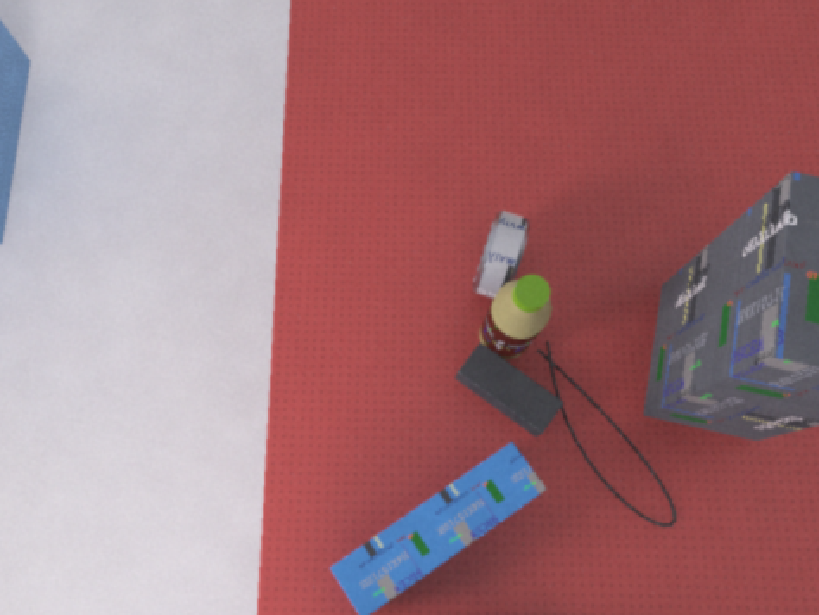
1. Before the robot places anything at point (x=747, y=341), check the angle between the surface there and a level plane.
90 degrees
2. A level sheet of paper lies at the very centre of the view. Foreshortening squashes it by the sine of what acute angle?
72 degrees
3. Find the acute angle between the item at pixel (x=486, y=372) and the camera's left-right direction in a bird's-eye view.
36 degrees
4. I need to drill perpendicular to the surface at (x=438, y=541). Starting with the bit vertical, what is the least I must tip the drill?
0 degrees
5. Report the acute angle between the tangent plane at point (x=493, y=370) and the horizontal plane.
0 degrees
